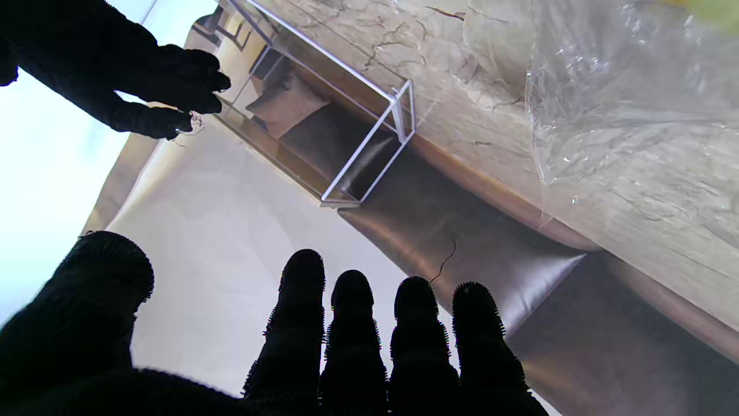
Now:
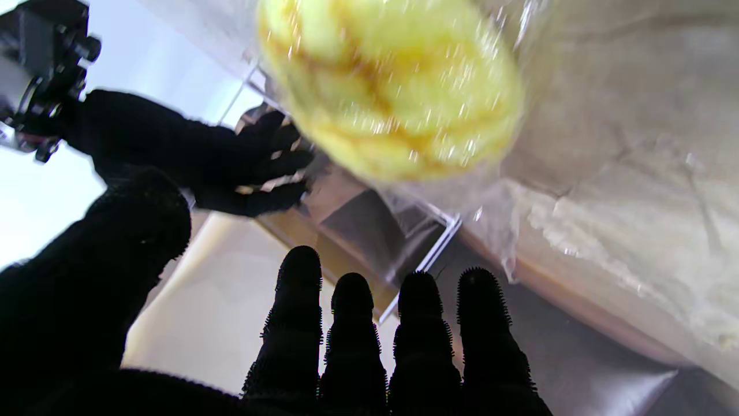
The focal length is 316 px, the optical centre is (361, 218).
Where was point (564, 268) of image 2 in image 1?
[496, 155]
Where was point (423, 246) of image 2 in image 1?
[377, 157]
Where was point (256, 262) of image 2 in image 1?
[214, 180]
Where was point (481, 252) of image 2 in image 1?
[430, 160]
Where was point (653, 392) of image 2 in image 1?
[563, 271]
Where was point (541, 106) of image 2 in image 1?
out of view
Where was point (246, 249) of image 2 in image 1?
[203, 168]
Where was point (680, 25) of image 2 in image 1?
out of view
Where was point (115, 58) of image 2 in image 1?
out of view
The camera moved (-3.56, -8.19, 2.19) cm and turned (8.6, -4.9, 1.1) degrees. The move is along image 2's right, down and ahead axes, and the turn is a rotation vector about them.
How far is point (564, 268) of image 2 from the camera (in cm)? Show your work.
Same point in image 1: (496, 155)
Lens distortion: small
Without the rotation = (496, 155) rotated by (-8.6, 4.9, -1.1) degrees = (525, 199)
Disparity in y = 199 − 268 = -69 px
Pixels from centre = 199 − 218 = -19 px
Depth = (focal length × move down − pixels from centre × move ahead) ÷ disparity = (316 × (-8.19) − (-19) × 2.19) ÷ (-69) = (-2588.04 − (-41.61)) ÷ (-69) = -2546.43 ÷ (-69) = 36.9 cm
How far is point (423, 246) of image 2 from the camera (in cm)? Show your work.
Same point in image 1: (377, 157)
Lens distortion: small
Without the rotation = (377, 157) rotated by (-8.6, 4.9, -1.1) degrees = (403, 204)
Disparity in y = 204 − 246 = -42 px
Pixels from centre = 204 − 218 = -14 px
Depth = (focal length × move down − pixels from centre × move ahead) ÷ disparity = (316 × (-8.19) − (-14) × 2.19) ÷ (-42) = (-2588.04 − (-30.66)) ÷ (-42) = -2557.38 ÷ (-42) = 60.9 cm
